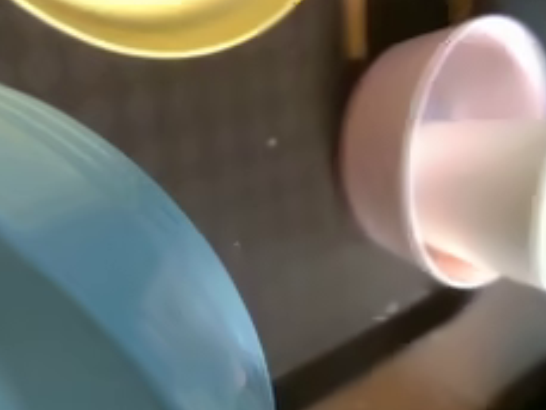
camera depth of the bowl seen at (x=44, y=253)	2.7 in
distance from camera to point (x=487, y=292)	18.0 in
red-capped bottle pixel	no red-capped bottle visible
